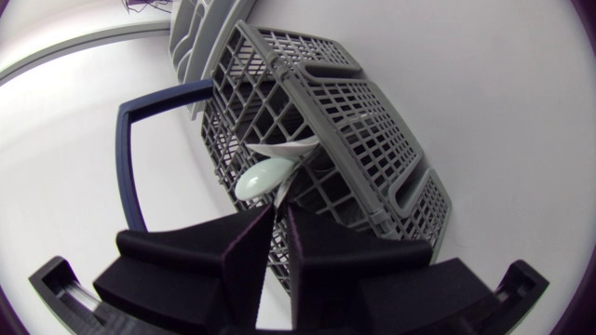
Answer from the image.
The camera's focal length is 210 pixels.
the spot at pixel [443, 89] distance to camera (mm): 140
depth order the spot at pixel [419, 181] vs the white spoon at [283, 148] - farther: spot at pixel [419, 181]
the spot at pixel [261, 106] observed depth (mm): 128
